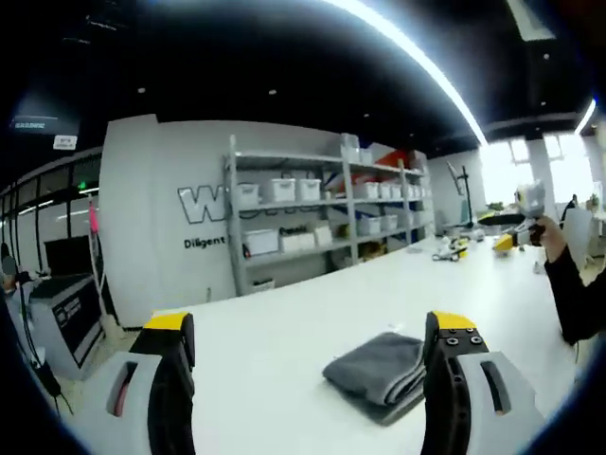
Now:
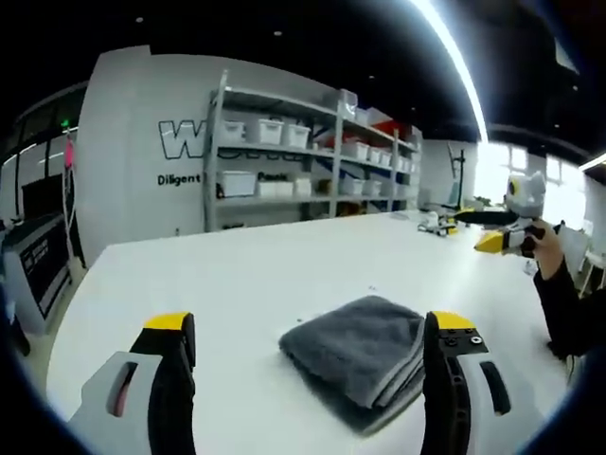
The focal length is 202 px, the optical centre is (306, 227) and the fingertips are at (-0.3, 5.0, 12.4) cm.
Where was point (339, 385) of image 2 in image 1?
[363, 392]
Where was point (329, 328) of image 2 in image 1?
[355, 358]
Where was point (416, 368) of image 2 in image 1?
[419, 376]
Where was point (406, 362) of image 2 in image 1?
[410, 373]
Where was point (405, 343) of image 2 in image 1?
[410, 361]
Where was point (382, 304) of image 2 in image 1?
[393, 338]
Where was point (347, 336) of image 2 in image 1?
[367, 362]
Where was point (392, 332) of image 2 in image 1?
[400, 355]
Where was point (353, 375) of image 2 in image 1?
[370, 384]
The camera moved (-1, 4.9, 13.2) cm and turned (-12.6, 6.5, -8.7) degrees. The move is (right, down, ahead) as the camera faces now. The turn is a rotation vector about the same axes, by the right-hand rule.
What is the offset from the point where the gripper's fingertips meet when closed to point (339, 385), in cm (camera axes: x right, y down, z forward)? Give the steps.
Same point in image 1: (363, 392)
Lens distortion: too large to triangulate
Depth ≈ 16.1 cm
Right of the camera ≈ 3.5 cm
Down from the camera ≈ 16.5 cm
Offset = (right, down, depth) - fingertips = (3.5, 16.5, 16.1) - (-0.3, 5.0, 12.4) = (3.8, 11.5, 3.7) cm
Is that point where the fingertips would close? no
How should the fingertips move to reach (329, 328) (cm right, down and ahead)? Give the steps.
Same point in image 1: (355, 358)
Lens distortion: too large to triangulate
Depth ≈ 23.9 cm
Right of the camera ≈ 3.1 cm
Down from the camera ≈ 13.2 cm
Offset = (right, down, depth) - fingertips = (3.1, 13.2, 23.9) - (-0.3, 5.0, 12.4) = (3.4, 8.2, 11.5) cm
Is that point where the fingertips would close? no
